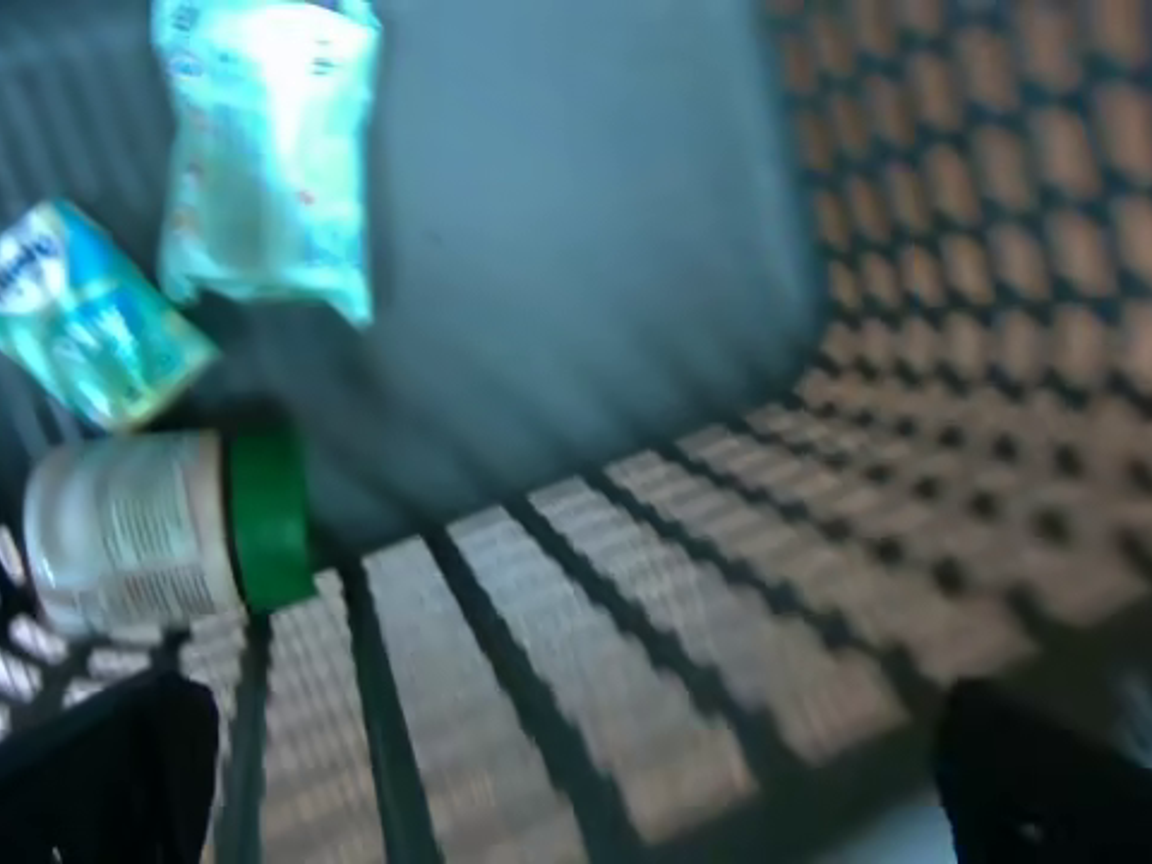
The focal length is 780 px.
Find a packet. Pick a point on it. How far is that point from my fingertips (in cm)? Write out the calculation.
Where the fingertips would meet: at (570, 710), depth ≈ 9.5 cm
Packet: at (54, 296), depth ≈ 26.3 cm
Forward = object depth − fingertip depth = 26.3 − 9.5 = 16.8 cm
Right of the fingertips ≈ -17.8 cm
Down from the fingertips ≈ -8.1 cm
Distance = √(forward² + right² + down²) = √(16.8² + (-17.8)² + (-8.1)²) = 25.8 cm
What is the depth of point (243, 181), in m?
0.277
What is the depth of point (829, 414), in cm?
34.5
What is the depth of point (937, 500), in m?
0.250
